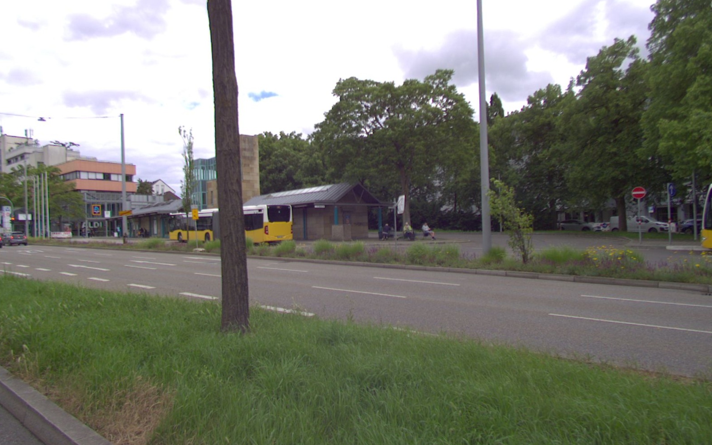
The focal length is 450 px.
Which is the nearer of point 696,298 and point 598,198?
point 696,298

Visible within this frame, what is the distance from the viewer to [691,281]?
12039 mm

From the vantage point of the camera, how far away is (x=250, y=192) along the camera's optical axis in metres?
51.5

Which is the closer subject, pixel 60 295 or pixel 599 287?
pixel 60 295

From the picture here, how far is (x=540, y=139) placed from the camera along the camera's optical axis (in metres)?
47.2

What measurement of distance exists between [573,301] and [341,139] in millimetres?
24632

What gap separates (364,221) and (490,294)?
30667 mm

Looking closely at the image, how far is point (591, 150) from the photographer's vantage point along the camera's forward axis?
3584cm

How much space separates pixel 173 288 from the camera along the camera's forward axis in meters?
11.2

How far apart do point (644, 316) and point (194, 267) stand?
53.2ft

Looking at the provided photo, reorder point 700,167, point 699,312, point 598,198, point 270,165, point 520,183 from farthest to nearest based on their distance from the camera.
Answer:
point 270,165 > point 520,183 > point 598,198 > point 700,167 > point 699,312

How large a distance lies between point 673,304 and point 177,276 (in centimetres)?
1381

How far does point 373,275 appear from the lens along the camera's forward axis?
15255mm

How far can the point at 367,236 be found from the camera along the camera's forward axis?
1630 inches

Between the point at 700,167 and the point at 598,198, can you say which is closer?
the point at 700,167

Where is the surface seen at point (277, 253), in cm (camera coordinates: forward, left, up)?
(2244, 400, -154)

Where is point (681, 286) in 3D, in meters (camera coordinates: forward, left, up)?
(11.96, -8.21, -1.58)

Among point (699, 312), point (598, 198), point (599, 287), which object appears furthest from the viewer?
point (598, 198)

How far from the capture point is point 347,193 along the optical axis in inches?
1477

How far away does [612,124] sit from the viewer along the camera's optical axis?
3709 centimetres

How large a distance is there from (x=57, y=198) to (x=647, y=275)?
283 ft

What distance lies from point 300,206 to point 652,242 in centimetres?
2354

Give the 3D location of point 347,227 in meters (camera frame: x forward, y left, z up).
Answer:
(35.00, 0.68, -0.39)
